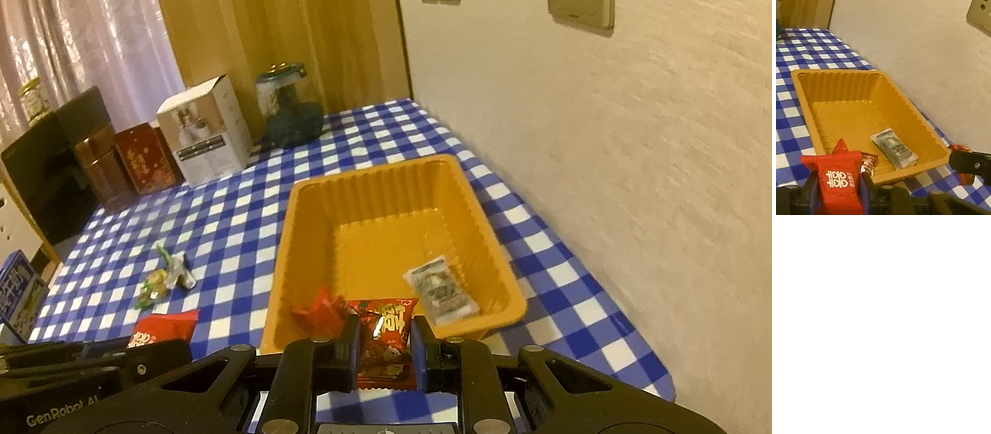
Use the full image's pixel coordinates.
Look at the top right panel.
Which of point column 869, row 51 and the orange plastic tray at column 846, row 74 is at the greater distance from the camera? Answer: point column 869, row 51
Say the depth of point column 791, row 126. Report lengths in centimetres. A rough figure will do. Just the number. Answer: 39
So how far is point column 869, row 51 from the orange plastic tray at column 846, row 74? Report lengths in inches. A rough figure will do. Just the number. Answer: 10
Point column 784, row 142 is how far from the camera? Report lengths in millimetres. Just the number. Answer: 352
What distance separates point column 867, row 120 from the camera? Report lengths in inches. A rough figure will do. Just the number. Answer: 18
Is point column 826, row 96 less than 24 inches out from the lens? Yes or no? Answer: yes
